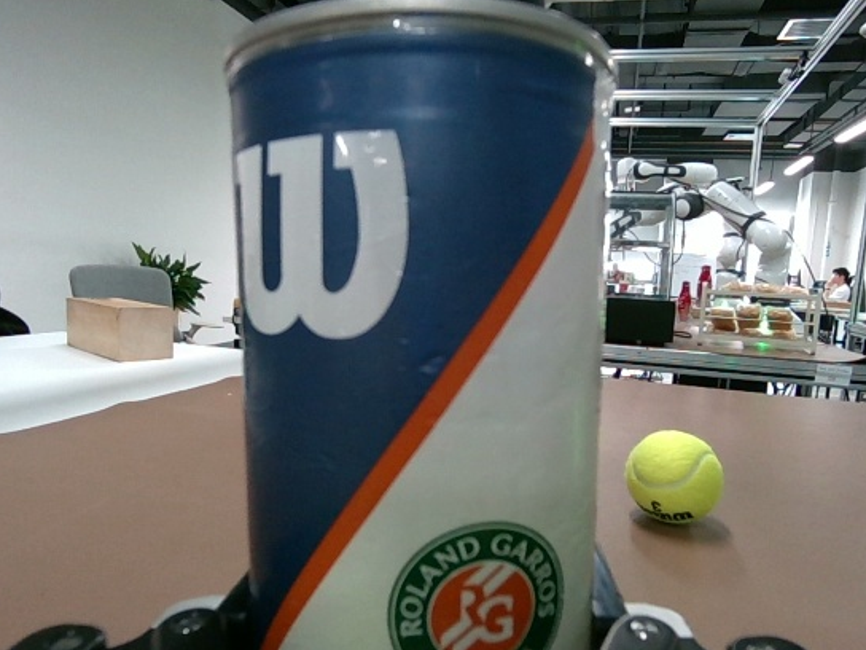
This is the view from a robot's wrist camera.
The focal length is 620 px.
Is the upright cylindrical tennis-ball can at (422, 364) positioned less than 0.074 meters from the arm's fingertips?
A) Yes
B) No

B

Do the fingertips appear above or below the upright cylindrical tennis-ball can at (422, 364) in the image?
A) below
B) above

A

